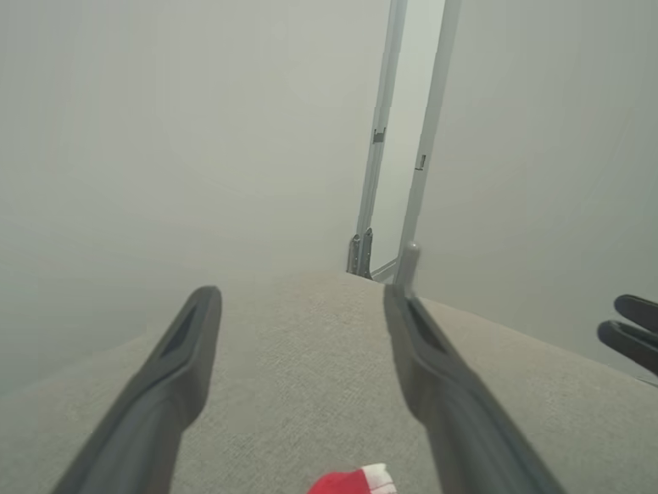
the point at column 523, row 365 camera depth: 38.8 cm
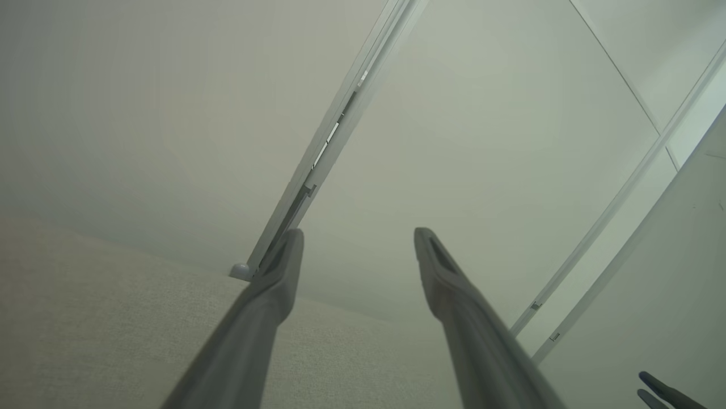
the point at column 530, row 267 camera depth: 103.0 cm
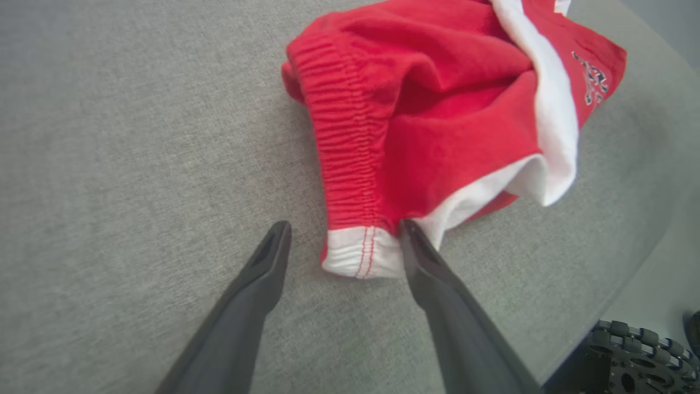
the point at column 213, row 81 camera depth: 13.9 cm
